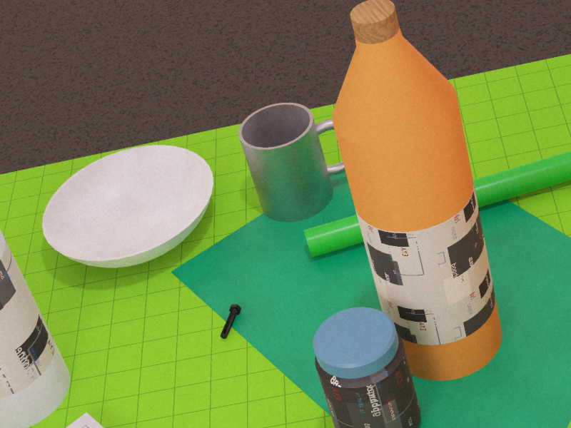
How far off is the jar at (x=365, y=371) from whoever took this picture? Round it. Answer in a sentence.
I'd estimate 1.0 m.
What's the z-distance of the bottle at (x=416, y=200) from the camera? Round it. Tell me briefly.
Estimated at 0.9 m.
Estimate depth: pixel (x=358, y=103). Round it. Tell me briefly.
Roughly 0.9 m from the viewpoint.
